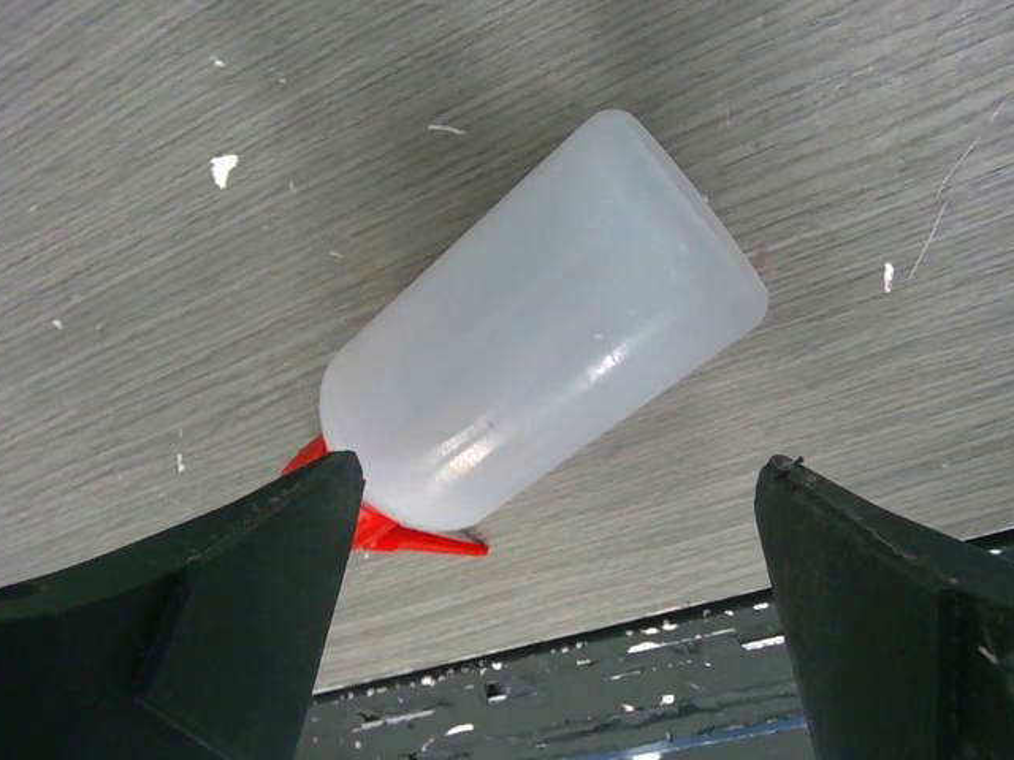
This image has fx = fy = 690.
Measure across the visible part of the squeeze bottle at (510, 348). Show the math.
True size ≈ 5.4 cm
Opposite edges: (438, 262), (588, 442)
Size in the image = √((588 - 438)² + (442 - 262)²) = 234 px
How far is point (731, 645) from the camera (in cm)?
24.8
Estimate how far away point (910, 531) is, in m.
0.098
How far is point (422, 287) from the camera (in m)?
0.161
